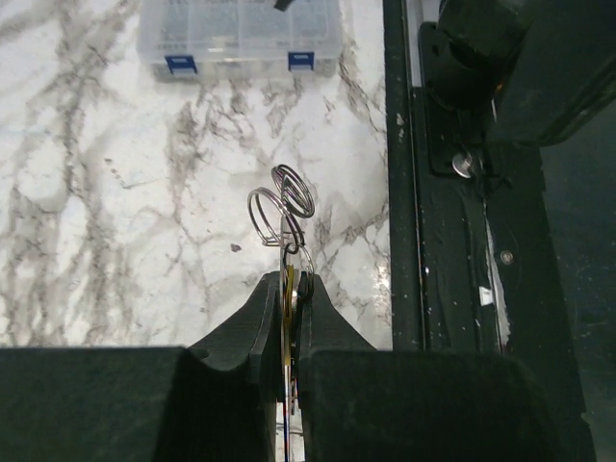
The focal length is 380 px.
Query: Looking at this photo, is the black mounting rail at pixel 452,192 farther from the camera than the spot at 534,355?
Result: Yes.
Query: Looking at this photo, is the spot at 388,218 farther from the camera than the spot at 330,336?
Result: Yes.
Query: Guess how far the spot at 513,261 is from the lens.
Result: Around 34.2cm.
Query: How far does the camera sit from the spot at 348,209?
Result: Around 35.6cm.
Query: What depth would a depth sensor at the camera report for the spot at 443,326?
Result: Around 32.4cm.
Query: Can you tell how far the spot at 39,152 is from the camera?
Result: Around 36.5cm.
